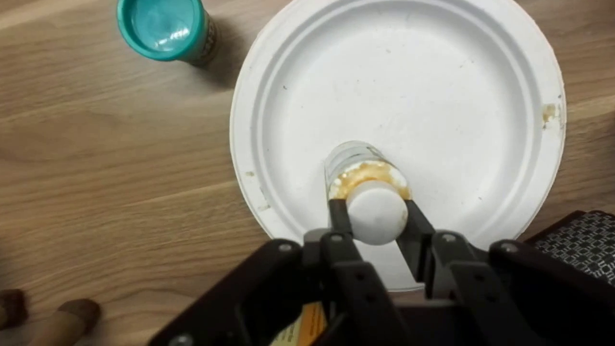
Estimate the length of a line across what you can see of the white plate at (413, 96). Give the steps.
Real size ≈ 21.6 cm
Edges: (230, 124), (565, 124)
Size in pixels = 565 - 230 = 335 px
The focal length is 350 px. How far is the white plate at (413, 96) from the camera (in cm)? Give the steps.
Depth = focal length · real size / size in pixels = 350 · 21.6 / 335 = 22.6 cm
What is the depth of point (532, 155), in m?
0.226
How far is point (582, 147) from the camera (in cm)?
24.0
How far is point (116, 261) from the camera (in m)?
0.284
